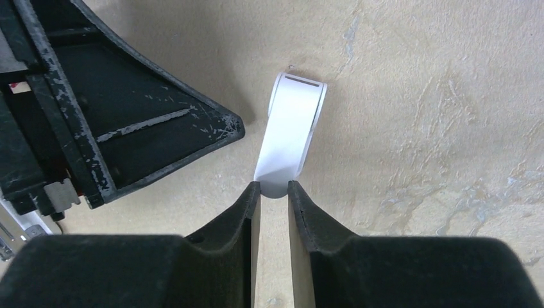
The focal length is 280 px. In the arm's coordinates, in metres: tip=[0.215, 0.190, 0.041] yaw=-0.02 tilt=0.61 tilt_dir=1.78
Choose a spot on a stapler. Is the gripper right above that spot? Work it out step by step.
Stapler: pixel (288, 138)
Where the gripper would land: (274, 186)
Error right in the image ≈ 0.007 m
Error up in the image ≈ 0.027 m
Image right, in the arm's axes = (cos(yaw), sin(yaw)) = (cos(-0.02), sin(-0.02)) = (1.000, -0.020)
Image up, in the arm's axes = (-sin(yaw), cos(yaw)) = (0.020, 1.000)
Move = error right × image right + error up × image up = 0.007 × (1.000, -0.020) + 0.027 × (0.020, 1.000) = (0.008, 0.027) m
Target = tip + move = (0.215, 0.190) + (0.008, 0.027) = (0.223, 0.217) m
Distance to move = √(0.008² + 0.027²) = 0.028 m
Lined up (within 0.02 m)? 0.028 ≥ 0.02, so no
